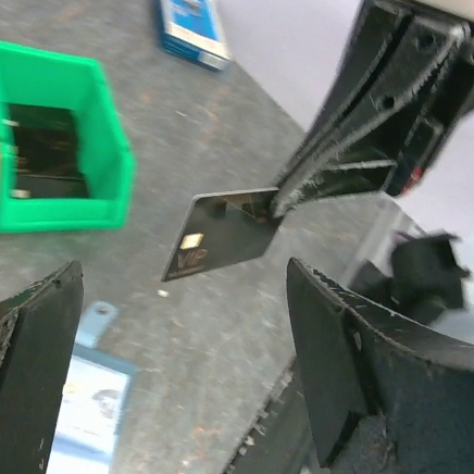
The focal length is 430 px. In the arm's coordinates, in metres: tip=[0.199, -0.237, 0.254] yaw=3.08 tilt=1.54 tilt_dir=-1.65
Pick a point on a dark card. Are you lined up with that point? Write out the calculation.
Dark card: at (229, 227)
Going straight down, the gripper lands at: (38, 423)
Offset right in the picture ≈ 0.045 m
Offset up in the picture ≈ 0.060 m
Picture right, in the arm's axes = (cos(yaw), sin(yaw)) = (cos(3.08), sin(3.08)) = (-0.998, 0.062)
Picture up, in the arm's axes = (-sin(yaw), cos(yaw)) = (-0.062, -0.998)
Move = offset right × picture right + offset up × picture up = 0.045 × (-0.998, 0.062) + 0.060 × (-0.062, -0.998) = (-0.049, -0.057) m
Goal = tip + move = (0.199, -0.237) + (-0.049, -0.057) = (0.150, -0.294) m
Length of the move = √((-0.049)² + (-0.057)²) = 0.075 m
Lined up (within 0.02 m)? 0.075 ≥ 0.02, so no
